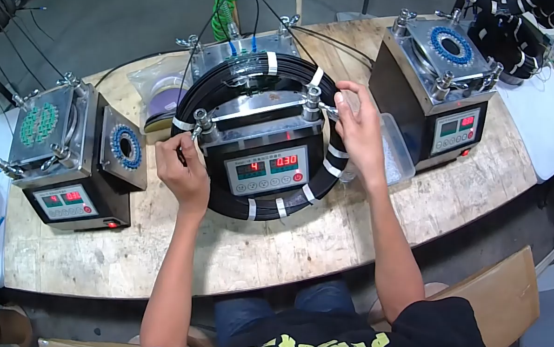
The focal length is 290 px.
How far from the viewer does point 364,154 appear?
38.1cm

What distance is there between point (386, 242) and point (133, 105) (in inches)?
29.72

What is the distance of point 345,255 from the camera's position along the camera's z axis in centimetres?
61.8

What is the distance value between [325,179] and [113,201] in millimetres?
522

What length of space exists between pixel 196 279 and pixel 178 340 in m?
0.222

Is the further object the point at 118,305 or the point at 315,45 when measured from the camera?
the point at 118,305

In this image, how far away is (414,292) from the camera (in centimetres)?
38.7

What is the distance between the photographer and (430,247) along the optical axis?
1.177 meters

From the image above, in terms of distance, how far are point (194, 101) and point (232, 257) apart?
366mm

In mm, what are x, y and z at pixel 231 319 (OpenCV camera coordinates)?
(-97, 358, 624)

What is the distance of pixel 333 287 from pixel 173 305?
1.366ft

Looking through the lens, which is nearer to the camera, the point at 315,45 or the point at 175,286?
the point at 175,286

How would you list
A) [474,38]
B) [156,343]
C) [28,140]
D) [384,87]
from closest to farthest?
[156,343] < [28,140] < [384,87] < [474,38]

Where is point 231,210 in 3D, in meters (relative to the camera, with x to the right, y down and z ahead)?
(-0.083, 0.069, 0.528)

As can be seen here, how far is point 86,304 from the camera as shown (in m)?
1.195

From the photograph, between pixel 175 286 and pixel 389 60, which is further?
pixel 389 60

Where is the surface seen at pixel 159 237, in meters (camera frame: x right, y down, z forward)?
(-0.276, 0.161, 0.634)

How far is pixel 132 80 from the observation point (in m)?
0.611

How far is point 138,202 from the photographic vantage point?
0.654 metres

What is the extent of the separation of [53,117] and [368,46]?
901mm

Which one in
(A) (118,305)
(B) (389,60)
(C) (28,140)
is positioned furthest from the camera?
(A) (118,305)

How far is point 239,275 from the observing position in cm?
60.4

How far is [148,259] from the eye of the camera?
0.613 meters
